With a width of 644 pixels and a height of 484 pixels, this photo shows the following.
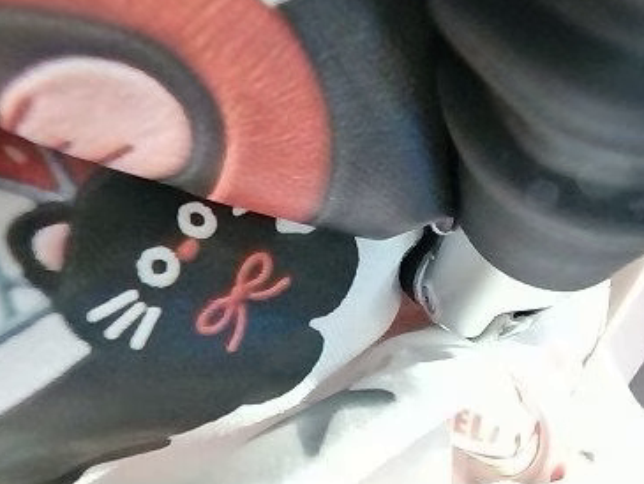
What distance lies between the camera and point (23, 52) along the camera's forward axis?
3.65 inches

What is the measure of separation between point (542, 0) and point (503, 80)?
0.011 metres

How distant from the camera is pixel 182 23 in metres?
0.066

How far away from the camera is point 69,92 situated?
3.74 inches

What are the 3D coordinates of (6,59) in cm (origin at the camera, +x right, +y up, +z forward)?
(-5.1, 3.0, 9.3)

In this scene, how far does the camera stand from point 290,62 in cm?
7.1

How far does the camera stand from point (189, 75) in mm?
91

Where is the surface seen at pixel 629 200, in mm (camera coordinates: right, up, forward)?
(45, 6, 77)

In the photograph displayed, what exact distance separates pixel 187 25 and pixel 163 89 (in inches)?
1.16

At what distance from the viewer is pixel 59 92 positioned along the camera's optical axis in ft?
0.312

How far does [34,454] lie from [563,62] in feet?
0.330

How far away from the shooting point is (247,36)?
67 millimetres

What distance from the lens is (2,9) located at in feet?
0.287

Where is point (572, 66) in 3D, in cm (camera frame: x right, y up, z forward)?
(2.9, 2.0, 6.1)

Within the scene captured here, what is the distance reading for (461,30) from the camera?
65 mm
